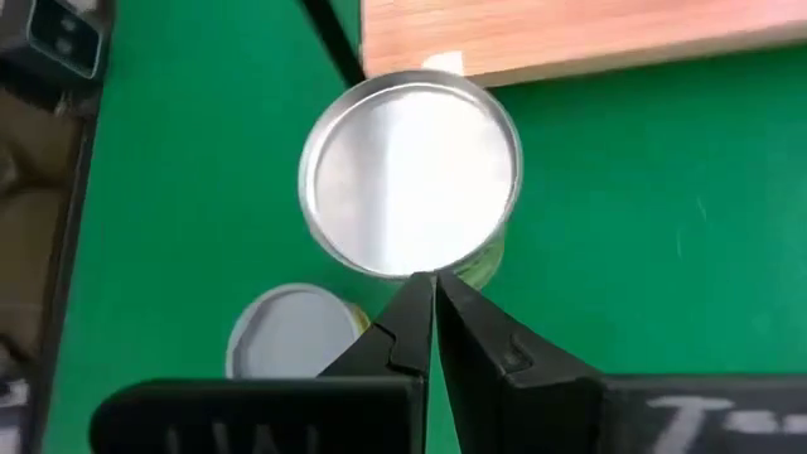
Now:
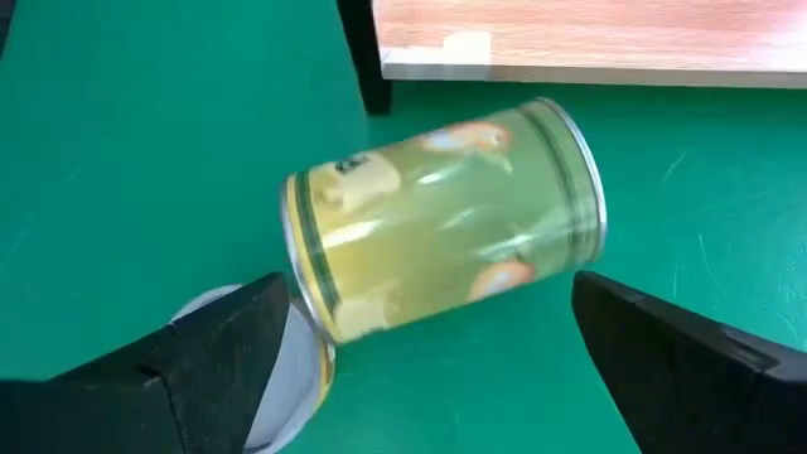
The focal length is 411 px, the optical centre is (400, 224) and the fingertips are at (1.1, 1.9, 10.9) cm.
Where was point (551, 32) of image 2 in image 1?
[514, 40]
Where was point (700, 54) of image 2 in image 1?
[651, 34]
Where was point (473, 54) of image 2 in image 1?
[450, 70]
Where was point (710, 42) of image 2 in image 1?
[659, 21]
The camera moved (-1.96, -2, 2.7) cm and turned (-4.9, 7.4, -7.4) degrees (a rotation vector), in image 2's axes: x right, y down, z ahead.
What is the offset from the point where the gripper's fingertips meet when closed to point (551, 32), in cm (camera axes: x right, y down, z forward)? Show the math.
In image 1: (514, 40)
Lens distortion: small
Without the rotation = (514, 40) rotated by (4.9, -7.4, 7.4) degrees = (487, 16)
Shift in x = 487 − 551 = -64 px
Pixels from centre = 487 − 400 = 87 px
Depth = (focal length × move right − pixels from centre × move ahead) ÷ shift = (411 × (-1.96) − 87 × 2.7) ÷ (-64) = (-805.56 − 234.9) ÷ (-64) = -1040.46 ÷ (-64) = 16.3 cm
Right of the camera = (x − centre x) × depth ÷ focal length = (551 − 400) × 16.3 ÷ 411 = 6.0 cm
Down from the camera = (y − centre y) × depth ÷ focal length = (32 − 224) × 16.3 ÷ 411 = -7.6 cm
From the fingertips = (right, down, depth) − fingertips = (6.0, -7.6, 16.3) − (1.1, 1.9, 10.9) = (4.9, -9.5, 5.4) cm
If I closed now, would that point be between the fingertips? no
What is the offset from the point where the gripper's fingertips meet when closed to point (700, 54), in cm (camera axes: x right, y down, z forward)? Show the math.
In image 1: (651, 34)
Lens distortion: small
Without the rotation = (651, 34) rotated by (4.9, -7.4, 7.4) degrees = (614, 35)
Shift in x = 614 − 700 = -86 px
Pixels from centre = 614 − 400 = 214 px
Depth = (focal length × move right − pixels from centre × move ahead) ÷ shift = (411 × (-1.96) − 214 × 2.7) ÷ (-86) = (-805.56 − 577.8) ÷ (-86) = -1383.36 ÷ (-86) = 16.1 cm
Right of the camera = (x − centre x) × depth ÷ focal length = (700 − 400) × 16.1 ÷ 411 = 11.8 cm
Down from the camera = (y − centre y) × depth ÷ focal length = (54 − 224) × 16.1 ÷ 411 = -6.7 cm
From the fingertips = (right, down, depth) − fingertips = (11.8, -6.7, 16.1) − (1.1, 1.9, 10.9) = (10.7, -8.6, 5.2) cm
If I closed now, would that point be between the fingertips? no
